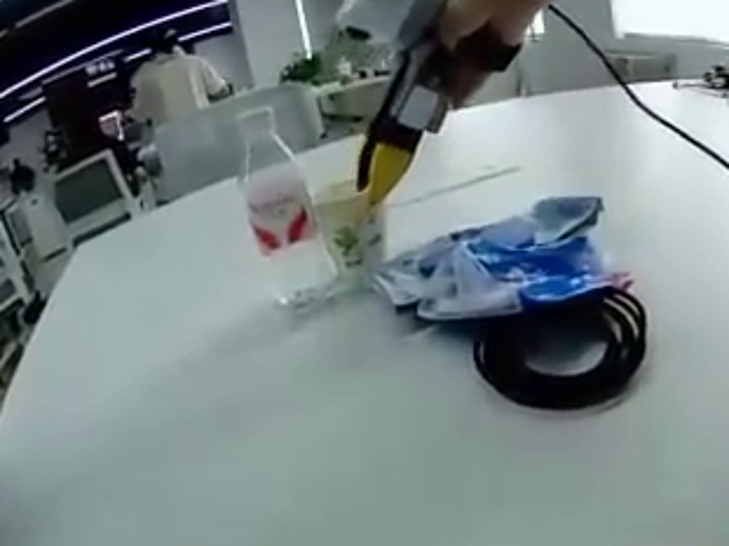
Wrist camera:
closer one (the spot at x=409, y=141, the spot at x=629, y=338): The spot at x=629, y=338.
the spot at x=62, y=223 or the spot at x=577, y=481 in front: The spot at x=577, y=481.
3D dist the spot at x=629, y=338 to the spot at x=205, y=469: 28.0 cm.
